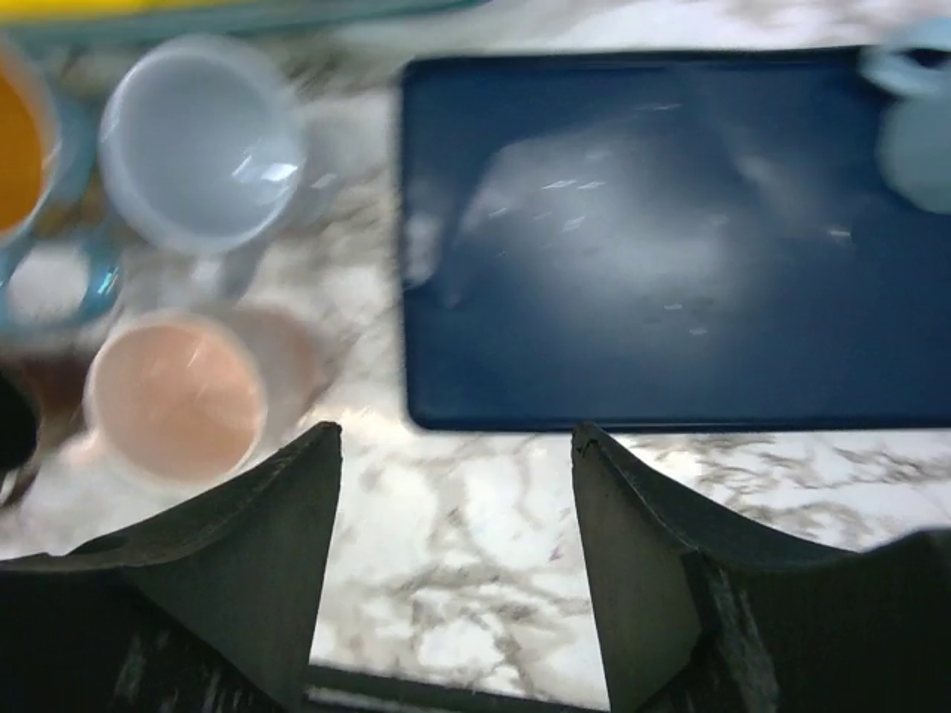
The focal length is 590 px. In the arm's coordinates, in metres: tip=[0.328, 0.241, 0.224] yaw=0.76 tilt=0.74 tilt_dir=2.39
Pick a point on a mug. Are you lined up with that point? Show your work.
Mug: pixel (51, 193)
Going straight down, the gripper lands at: (486, 345)
Error right in the image ≈ -0.175 m
Error up in the image ≈ 0.078 m
Image right, in the arm's axes = (cos(yaw), sin(yaw)) = (cos(0.76), sin(0.76)) = (0.725, 0.689)
Image up, in the arm's axes = (-sin(yaw), cos(yaw)) = (-0.689, 0.725)
Move = error right × image right + error up × image up = -0.175 × (0.725, 0.689) + 0.078 × (-0.689, 0.725) = (-0.181, -0.064) m
Goal = tip + move = (0.328, 0.241) + (-0.181, -0.064) = (0.147, 0.177) m
Length of the move = √((-0.181)² + (-0.064)²) = 0.192 m
Lined up (within 0.02 m)? 0.192 ≥ 0.02, so no
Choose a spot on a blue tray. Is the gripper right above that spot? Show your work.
Blue tray: pixel (664, 241)
Going straight down, the gripper lands at: (486, 345)
Error right in the image ≈ 0.105 m
Error up in the image ≈ 0.061 m
Image right, in the arm's axes = (cos(yaw), sin(yaw)) = (cos(0.76), sin(0.76)) = (0.725, 0.689)
Image up, in the arm's axes = (-sin(yaw), cos(yaw)) = (-0.689, 0.725)
Move = error right × image right + error up × image up = 0.105 × (0.725, 0.689) + 0.061 × (-0.689, 0.725) = (0.034, 0.117) m
Goal = tip + move = (0.328, 0.241) + (0.034, 0.117) = (0.362, 0.358) m
Length of the move = √(0.034² + 0.117²) = 0.122 m
Lined up (within 0.02 m)? 0.122 ≥ 0.02, so no
